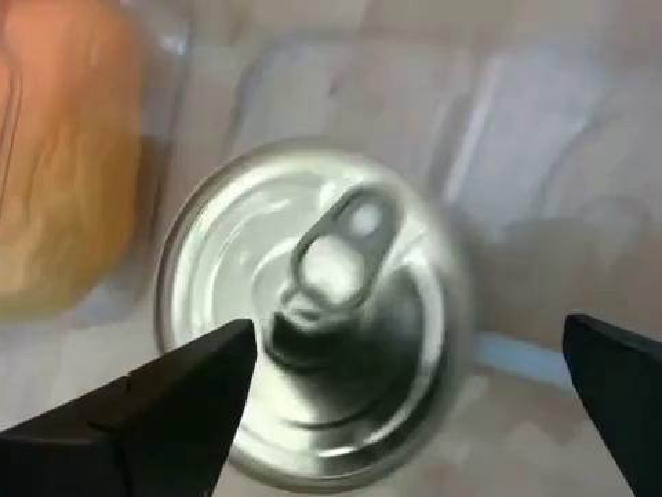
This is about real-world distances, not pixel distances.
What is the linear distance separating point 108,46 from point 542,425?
0.622ft

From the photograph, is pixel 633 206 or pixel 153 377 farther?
pixel 633 206

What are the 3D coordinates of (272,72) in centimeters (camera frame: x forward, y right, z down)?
(17.0, -2.2, -6.6)

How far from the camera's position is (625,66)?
0.120 m

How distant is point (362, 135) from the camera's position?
0.505 ft

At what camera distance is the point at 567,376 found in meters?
0.125

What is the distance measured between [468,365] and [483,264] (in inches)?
1.27

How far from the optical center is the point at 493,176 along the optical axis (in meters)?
0.135

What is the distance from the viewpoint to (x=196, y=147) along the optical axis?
0.184 m

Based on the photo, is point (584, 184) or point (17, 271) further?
point (17, 271)

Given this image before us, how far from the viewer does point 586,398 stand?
0.304ft

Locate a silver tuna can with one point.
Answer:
(315, 311)

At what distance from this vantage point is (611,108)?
0.121 metres

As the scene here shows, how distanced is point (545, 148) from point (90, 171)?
0.483 ft

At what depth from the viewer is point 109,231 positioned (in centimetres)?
16.6

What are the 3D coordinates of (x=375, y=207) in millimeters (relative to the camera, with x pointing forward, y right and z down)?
(133, 13, -12)

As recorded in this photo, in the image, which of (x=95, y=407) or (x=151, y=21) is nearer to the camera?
(x=95, y=407)

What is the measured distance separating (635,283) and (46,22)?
20.0cm
